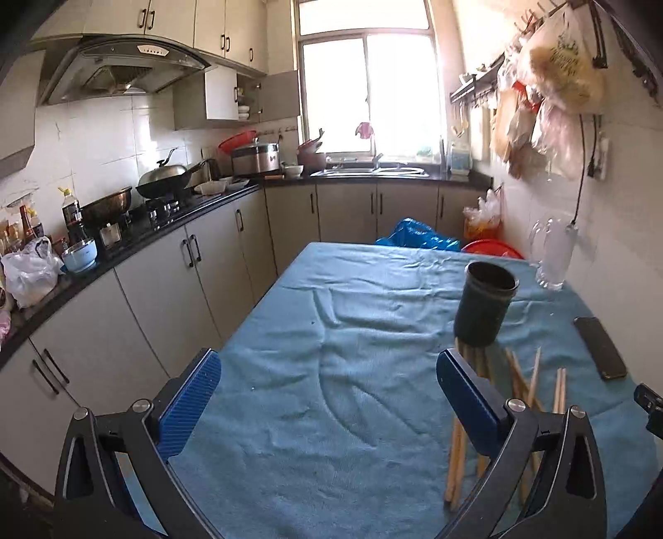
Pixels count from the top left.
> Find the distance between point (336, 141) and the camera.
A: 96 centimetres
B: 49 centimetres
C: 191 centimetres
C: 191 centimetres
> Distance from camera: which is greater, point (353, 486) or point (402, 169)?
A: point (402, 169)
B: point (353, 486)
A: point (402, 169)
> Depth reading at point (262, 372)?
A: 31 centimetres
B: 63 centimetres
A: 31 centimetres
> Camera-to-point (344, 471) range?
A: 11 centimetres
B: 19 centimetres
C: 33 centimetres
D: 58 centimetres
B: 19 centimetres
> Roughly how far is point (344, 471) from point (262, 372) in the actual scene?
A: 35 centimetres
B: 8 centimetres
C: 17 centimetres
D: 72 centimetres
C: 17 centimetres
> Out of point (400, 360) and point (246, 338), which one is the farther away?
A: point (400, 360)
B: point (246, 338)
B: point (246, 338)
